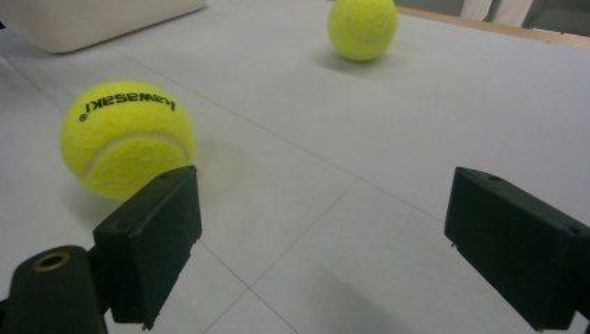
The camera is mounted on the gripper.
Distance of the point at (20, 228) relative to the point at (162, 28)?
(1) 186 mm (2) 555 mm (3) 322 mm
-> (3)
Quick one: depth of the point at (522, 221)?
(1) 69 mm (2) 37 mm
-> (1)
As seen in the photo, which lies farther from the camera: the point at (252, 291) or the point at (253, 174)?
(1) the point at (253, 174) (2) the point at (252, 291)
-> (1)
How far would I have to move to get from the point at (252, 291) to the point at (253, 174) in a straight line?
(1) 43 mm (2) 77 mm (3) 136 mm
-> (2)
At what distance from the camera does the point at (20, 228) appear?
(1) 562 mm (2) 168 mm (3) 1028 mm (4) 307 mm
-> (2)
